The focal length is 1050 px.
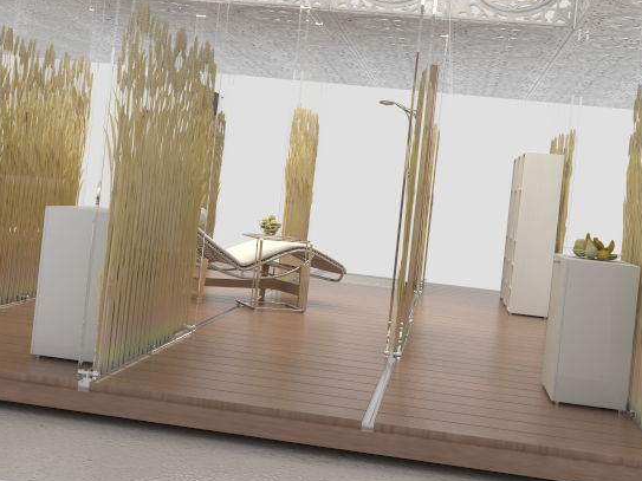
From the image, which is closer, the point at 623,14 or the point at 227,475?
the point at 227,475

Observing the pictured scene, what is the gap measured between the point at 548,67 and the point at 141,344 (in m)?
9.42

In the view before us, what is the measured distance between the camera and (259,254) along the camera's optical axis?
7.75 metres

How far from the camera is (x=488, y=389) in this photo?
5.55 m

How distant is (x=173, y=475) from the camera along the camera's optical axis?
12.8 feet

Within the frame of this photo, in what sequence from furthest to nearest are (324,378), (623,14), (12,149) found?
1. (623,14)
2. (12,149)
3. (324,378)

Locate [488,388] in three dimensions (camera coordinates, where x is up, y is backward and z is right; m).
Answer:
(-0.77, -5.58, 0.88)

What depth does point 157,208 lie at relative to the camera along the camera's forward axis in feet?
17.3

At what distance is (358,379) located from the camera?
540 centimetres

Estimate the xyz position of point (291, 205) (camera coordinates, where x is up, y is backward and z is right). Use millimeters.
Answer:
(329, -9694, -275)

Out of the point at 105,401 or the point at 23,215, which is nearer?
the point at 105,401

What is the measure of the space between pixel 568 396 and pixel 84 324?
241 cm

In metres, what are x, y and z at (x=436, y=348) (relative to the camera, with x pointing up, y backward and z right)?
(-0.69, -6.88, 0.75)

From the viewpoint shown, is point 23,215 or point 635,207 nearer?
point 635,207

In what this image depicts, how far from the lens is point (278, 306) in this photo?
323 inches

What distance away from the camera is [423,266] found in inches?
413

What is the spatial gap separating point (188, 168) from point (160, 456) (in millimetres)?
2067

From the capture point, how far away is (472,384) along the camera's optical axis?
18.5 ft

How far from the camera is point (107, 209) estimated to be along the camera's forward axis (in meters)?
4.70

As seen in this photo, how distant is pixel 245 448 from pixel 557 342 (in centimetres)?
177

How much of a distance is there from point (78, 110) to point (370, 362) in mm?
2970

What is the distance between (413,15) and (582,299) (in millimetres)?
5999

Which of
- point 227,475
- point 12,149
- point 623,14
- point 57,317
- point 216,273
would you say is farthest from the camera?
point 216,273
